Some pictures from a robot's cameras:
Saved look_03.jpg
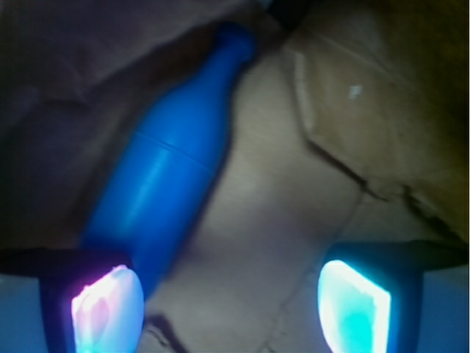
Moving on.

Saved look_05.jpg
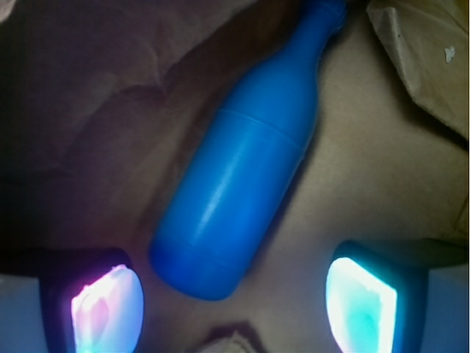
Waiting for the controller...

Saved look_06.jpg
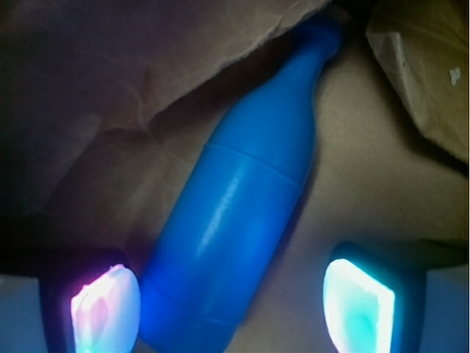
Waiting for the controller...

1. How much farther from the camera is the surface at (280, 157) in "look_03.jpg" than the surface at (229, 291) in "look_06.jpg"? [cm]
3.9 cm
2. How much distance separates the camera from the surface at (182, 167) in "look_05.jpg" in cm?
about 9.2 cm
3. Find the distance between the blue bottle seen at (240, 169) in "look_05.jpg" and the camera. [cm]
about 7.4 cm
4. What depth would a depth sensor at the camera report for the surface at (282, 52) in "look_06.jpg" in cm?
about 8.3 cm
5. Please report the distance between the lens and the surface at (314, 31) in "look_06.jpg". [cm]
about 7.9 cm
